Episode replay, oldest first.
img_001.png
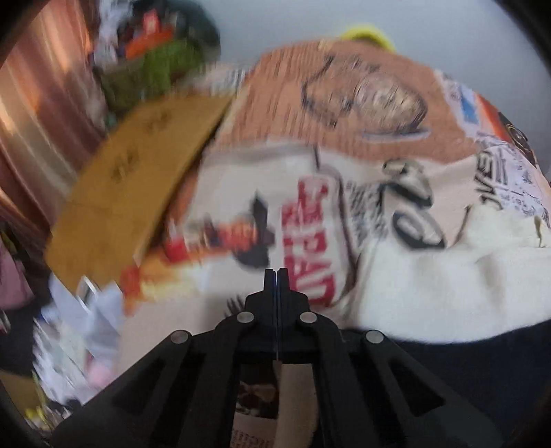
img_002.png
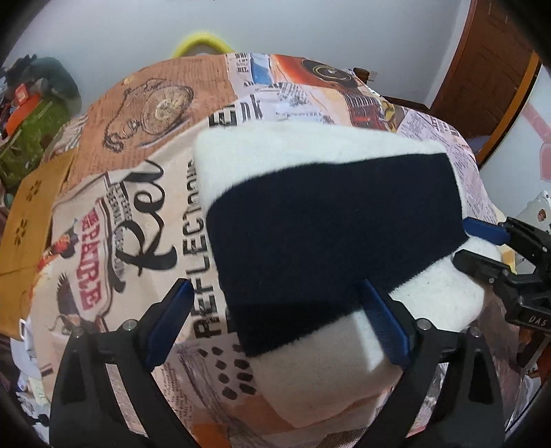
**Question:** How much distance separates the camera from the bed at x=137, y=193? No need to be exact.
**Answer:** approx. 0.24 m

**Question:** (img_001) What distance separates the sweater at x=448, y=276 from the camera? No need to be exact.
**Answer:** approx. 0.11 m

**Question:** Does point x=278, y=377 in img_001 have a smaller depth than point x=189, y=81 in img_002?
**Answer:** yes

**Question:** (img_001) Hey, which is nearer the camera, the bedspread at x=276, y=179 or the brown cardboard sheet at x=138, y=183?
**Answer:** the bedspread

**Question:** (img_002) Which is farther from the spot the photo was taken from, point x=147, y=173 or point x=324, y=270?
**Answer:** point x=147, y=173

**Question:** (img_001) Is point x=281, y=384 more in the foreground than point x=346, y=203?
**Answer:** yes

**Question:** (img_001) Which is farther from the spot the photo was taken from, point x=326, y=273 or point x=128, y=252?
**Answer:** point x=128, y=252

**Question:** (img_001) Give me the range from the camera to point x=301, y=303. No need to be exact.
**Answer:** approx. 0.09 m

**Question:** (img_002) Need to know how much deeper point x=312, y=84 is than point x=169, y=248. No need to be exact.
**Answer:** approx. 0.25 m

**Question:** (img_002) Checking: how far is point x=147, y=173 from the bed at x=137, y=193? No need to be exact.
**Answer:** approx. 0.03 m

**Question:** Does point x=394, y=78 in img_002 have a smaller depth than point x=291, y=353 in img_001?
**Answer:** no

